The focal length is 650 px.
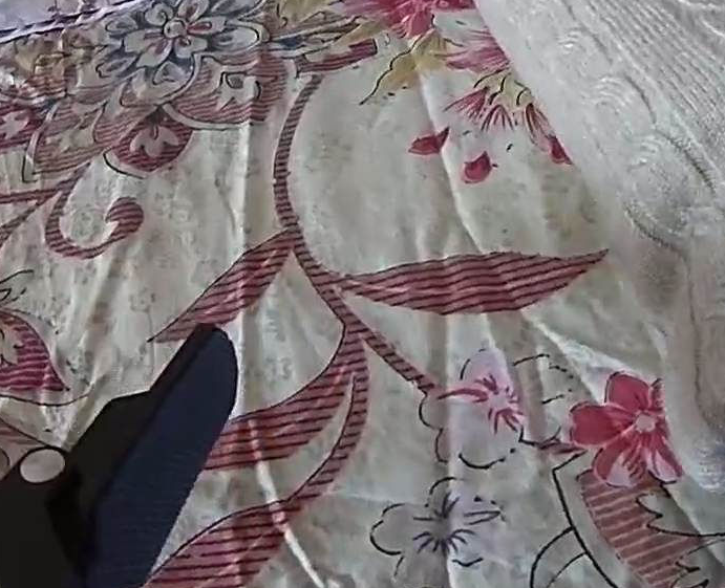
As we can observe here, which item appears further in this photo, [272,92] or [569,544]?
[272,92]

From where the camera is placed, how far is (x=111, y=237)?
171mm

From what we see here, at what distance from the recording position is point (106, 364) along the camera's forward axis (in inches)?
5.85

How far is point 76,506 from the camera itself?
76 millimetres

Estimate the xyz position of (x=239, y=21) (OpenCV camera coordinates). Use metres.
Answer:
(-0.047, -0.096, 0.217)

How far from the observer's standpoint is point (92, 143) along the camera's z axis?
0.636 ft

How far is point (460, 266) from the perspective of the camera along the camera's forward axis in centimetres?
15.1

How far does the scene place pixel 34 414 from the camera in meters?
0.144

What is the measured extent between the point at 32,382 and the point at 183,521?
5.7 centimetres

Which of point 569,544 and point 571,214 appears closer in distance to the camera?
point 569,544

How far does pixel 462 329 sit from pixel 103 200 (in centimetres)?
11.1

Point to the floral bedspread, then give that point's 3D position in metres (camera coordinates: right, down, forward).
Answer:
[230,232], at (-0.035, -0.015, 0.167)

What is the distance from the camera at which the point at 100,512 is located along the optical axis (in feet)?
0.243

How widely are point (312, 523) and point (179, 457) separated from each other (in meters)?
0.038

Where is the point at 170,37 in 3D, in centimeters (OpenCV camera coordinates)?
(-7.4, -9.0, 21.7)

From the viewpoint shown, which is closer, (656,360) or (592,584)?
(592,584)

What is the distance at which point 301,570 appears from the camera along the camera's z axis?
116 millimetres

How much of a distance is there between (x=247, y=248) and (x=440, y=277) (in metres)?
0.049
